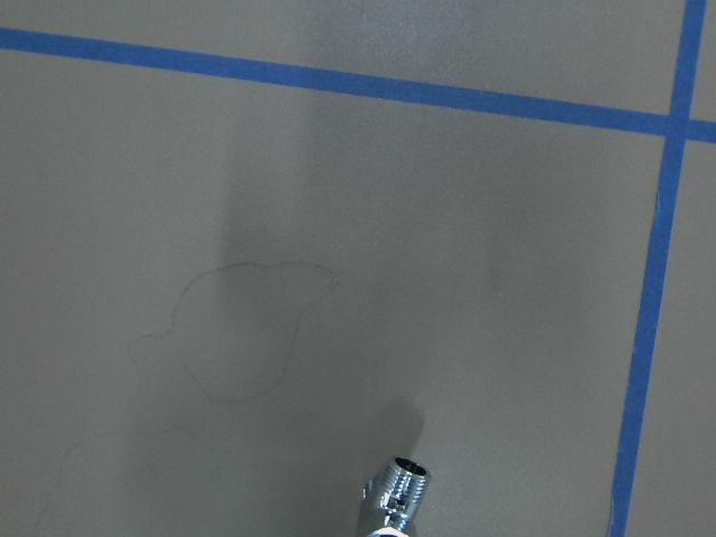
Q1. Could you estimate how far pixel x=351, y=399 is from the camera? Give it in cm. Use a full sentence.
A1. The depth of pixel x=351, y=399 is 25.7 cm.

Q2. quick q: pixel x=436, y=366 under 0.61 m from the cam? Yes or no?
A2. Yes.

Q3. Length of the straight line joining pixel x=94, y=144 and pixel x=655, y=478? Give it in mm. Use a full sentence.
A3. The segment joining pixel x=94, y=144 and pixel x=655, y=478 has a length of 322 mm.

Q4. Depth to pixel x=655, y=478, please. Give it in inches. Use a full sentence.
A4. Pixel x=655, y=478 has a depth from the camera of 10.0 in.

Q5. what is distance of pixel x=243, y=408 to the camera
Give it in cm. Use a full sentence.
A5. Pixel x=243, y=408 appears at a camera distance of 25.8 cm.

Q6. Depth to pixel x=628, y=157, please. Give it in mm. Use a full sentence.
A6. Measured from the camera, pixel x=628, y=157 is 250 mm away.

